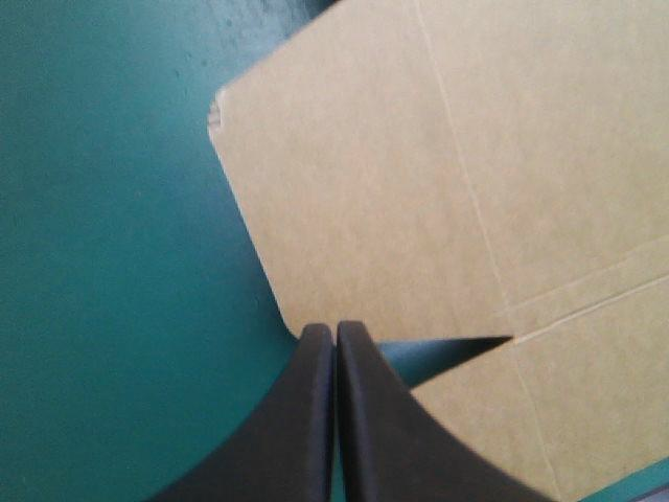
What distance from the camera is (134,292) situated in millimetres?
265

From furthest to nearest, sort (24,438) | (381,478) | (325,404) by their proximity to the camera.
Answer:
1. (24,438)
2. (325,404)
3. (381,478)

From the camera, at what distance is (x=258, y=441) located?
2.83 inches

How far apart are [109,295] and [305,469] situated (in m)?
0.229

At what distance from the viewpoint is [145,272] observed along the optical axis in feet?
0.872

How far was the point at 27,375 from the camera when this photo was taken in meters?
0.263

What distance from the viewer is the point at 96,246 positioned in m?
0.266

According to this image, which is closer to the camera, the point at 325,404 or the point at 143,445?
the point at 325,404

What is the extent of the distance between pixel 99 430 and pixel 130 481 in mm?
30

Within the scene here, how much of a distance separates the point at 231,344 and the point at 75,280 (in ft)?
0.280

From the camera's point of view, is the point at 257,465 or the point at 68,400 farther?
the point at 68,400

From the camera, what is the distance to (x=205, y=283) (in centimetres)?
26.6

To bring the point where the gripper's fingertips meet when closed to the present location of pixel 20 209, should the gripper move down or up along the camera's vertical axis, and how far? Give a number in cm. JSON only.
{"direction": "up", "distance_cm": 4.0}

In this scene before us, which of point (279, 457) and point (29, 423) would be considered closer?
point (279, 457)

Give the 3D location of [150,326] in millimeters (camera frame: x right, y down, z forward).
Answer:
(-92, 52, 265)

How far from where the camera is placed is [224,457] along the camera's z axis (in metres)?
0.068

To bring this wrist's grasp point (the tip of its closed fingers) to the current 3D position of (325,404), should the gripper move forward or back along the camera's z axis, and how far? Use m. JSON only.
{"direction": "back", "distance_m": 0.035}

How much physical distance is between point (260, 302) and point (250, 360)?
0.030 meters

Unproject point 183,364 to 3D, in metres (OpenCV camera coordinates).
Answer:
(-0.075, 0.071, 0.264)

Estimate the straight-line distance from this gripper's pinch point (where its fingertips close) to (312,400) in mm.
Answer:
37

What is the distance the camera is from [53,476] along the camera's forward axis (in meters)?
0.261

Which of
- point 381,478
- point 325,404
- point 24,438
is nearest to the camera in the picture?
point 381,478

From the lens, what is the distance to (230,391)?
0.264m

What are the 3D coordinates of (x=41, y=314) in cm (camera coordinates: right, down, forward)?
(-14.6, 4.5, 26.4)

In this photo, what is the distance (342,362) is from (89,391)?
0.701 feet

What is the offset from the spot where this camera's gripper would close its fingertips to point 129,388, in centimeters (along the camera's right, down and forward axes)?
(-10.3, 5.1, 14.3)
